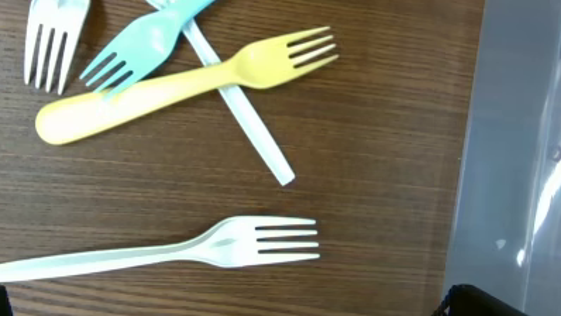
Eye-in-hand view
Tell me how far into the scene the spot at <23, 55> sits, measured from the camera. Answer: 22.3 cm.
How far back from the lens is the spot at <79, 261>? Answer: 22.7 cm.
How far does the spot at <258, 186> lie from the point of view of this shot? Answer: 24.8 cm.
Where along the depth axis is the spot at <212, 222>, counting from the camera? Answer: 24.2 cm.
Estimate depth: the spot at <282, 282>. Answer: 25.0 cm.
